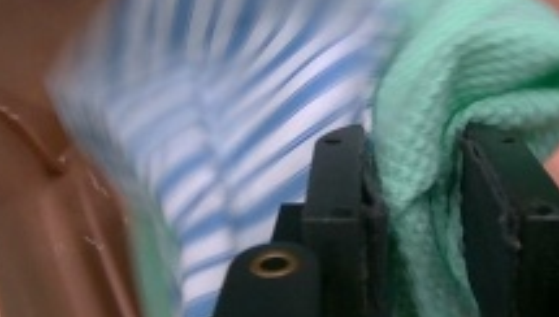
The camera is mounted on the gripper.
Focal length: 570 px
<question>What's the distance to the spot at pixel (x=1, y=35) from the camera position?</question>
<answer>Looks like 19.3 cm.</answer>
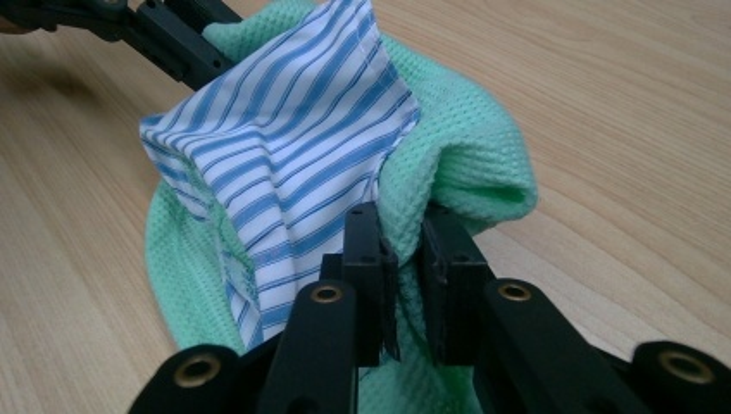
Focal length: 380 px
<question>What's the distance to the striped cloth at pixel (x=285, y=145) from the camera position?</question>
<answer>Looks like 12.5 cm.</answer>
